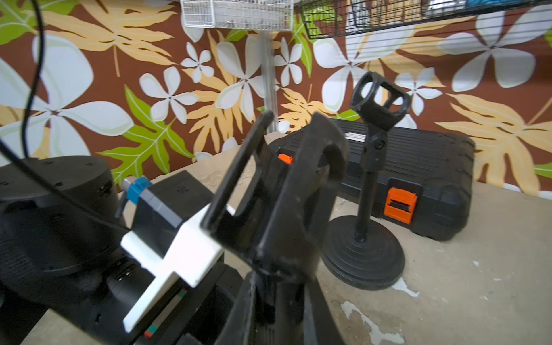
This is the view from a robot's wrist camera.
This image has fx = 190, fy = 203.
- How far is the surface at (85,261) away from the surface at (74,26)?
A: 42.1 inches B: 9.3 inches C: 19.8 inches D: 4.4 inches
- C: 19.8 inches
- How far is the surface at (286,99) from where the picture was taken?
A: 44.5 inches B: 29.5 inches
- B: 29.5 inches
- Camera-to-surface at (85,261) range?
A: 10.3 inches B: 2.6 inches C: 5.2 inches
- C: 5.2 inches
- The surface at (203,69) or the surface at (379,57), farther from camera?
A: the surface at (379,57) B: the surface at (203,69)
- B: the surface at (203,69)
